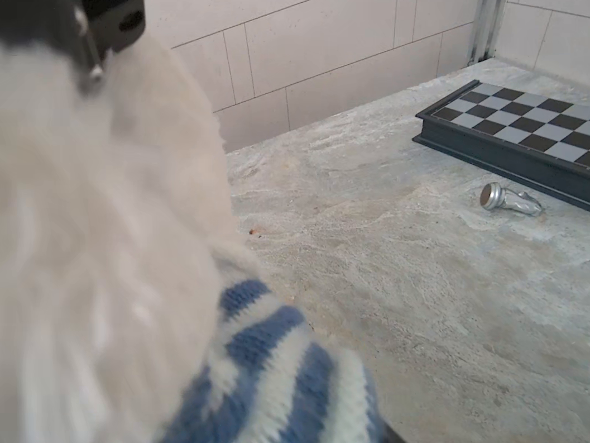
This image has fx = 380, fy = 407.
* **nearest to cam (the point at (413, 271)|the point at (346, 39)):** The point at (413, 271)
* **how much farther the point at (336, 26) is than the point at (332, 184):** 12.4 cm
* **more remote of the point at (320, 0) and the point at (534, 289):** The point at (320, 0)
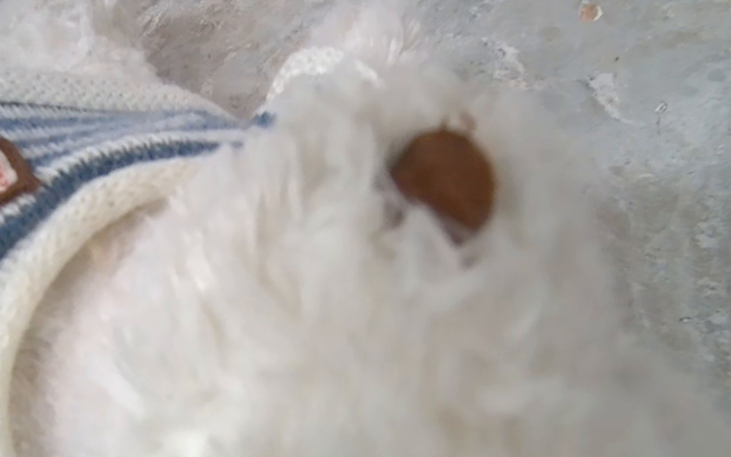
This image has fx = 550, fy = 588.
* **nearest to cam (the point at (28, 404)|the point at (485, 24)):** The point at (28, 404)
* **how much farther the point at (1, 129) is than the point at (315, 273):** 4.7 cm
* **more remote of the point at (661, 355) and the point at (11, 187):** The point at (661, 355)
